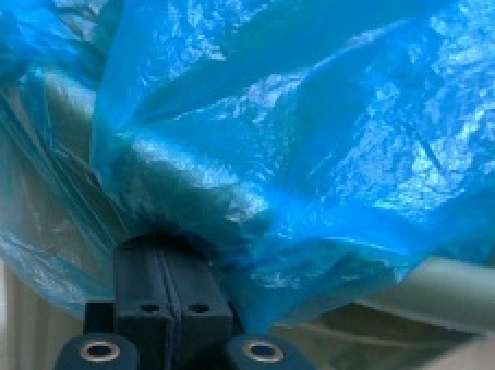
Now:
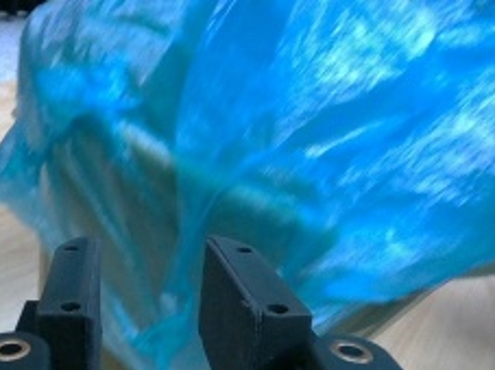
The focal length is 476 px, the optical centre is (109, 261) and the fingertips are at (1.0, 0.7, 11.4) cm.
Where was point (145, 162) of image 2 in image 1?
[64, 117]
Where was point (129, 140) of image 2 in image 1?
[49, 89]
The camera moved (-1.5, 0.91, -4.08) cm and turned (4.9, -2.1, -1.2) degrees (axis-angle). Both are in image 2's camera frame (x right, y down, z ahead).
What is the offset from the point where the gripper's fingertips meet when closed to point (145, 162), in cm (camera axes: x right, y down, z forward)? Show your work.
Same point in image 1: (64, 117)
Lens distortion: small
Without the rotation = (64, 117) rotated by (-4.9, 2.1, 1.2) degrees = (85, 160)
Disparity in x = 85 - 145 = -60 px
Pixels from centre = 85 - 109 = -24 px
Depth = (focal length * move right - pixels from centre * move ahead) / disparity = (476 * (-1.5) - (-24) * (-4.08)) / (-60) = (-714 - 97.92) / (-60) = -811.92 / (-60) = 13.5 cm
Right of the camera = (x - centre x) * depth / focal length = (145 - 109) * 13.5 / 476 = 1.0 cm
Down from the camera = (y - centre y) * depth / focal length = (162 - 261) * 13.5 / 476 = -2.8 cm
From the fingertips = (right, down, depth) - fingertips = (1.0, -2.8, 13.5) - (1.0, 0.7, 11.4) = (0.0, -3.5, 2.1) cm
Would the fingertips close on that exact spot? no
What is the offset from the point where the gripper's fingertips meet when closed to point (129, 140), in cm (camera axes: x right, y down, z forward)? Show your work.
Same point in image 1: (49, 89)
Lens distortion: small
Without the rotation = (49, 89) rotated by (-4.9, 2.1, 1.2) degrees = (71, 133)
Disparity in x = 71 - 129 = -58 px
Pixels from centre = 71 - 109 = -38 px
Depth = (focal length * move right - pixels from centre * move ahead) / disparity = (476 * (-1.5) - (-38) * (-4.08)) / (-58) = (-714 - 155.04) / (-58) = -869.04 / (-58) = 15.0 cm
Right of the camera = (x - centre x) * depth / focal length = (129 - 109) * 15.0 / 476 = 0.6 cm
Down from the camera = (y - centre y) * depth / focal length = (140 - 261) * 15.0 / 476 = -3.8 cm
From the fingertips = (right, down, depth) - fingertips = (0.6, -3.8, 15.0) - (1.0, 0.7, 11.4) = (-0.4, -4.5, 3.6) cm
Would the fingertips close on that exact spot? no
